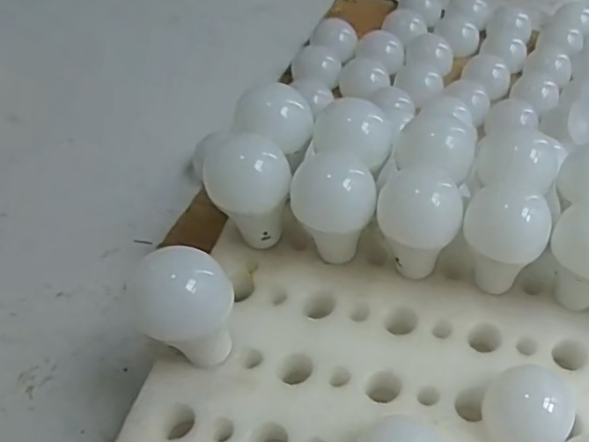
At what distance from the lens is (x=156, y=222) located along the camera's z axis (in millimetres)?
682

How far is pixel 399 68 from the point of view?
0.816 metres

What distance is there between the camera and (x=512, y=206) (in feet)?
1.392

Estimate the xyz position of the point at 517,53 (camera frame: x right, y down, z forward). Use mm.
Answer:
(313, -231, 818)

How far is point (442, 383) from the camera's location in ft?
1.405

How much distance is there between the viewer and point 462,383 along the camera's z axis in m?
0.426

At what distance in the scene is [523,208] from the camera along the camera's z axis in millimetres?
423

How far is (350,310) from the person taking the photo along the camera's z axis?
0.486 metres

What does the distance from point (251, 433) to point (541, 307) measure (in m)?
0.256

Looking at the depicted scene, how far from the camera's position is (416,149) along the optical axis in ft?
1.572

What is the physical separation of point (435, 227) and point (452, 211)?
18 mm

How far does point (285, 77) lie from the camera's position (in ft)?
2.772

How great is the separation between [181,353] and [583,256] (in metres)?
0.313

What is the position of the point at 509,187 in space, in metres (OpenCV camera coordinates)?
(0.166, -0.026, 0.439)

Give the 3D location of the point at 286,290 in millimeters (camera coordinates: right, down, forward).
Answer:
(-4, 61, 506)

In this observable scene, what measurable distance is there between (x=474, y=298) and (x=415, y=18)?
54.5 cm

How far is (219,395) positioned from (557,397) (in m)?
0.249
